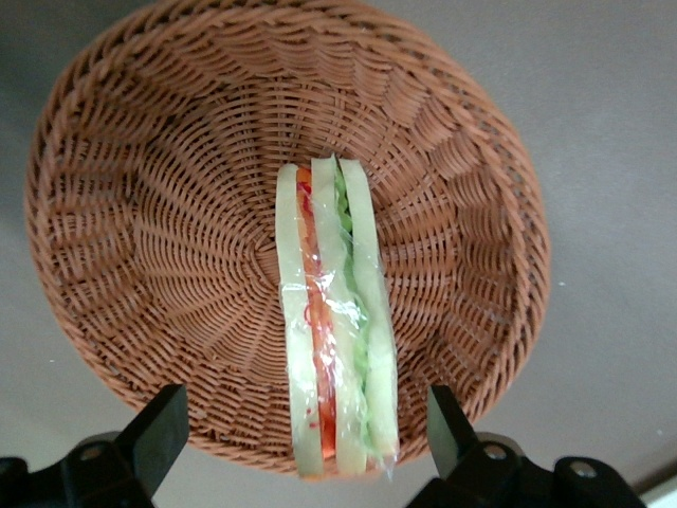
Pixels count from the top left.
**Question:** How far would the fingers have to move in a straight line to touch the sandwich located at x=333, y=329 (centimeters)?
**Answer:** about 3.1 cm

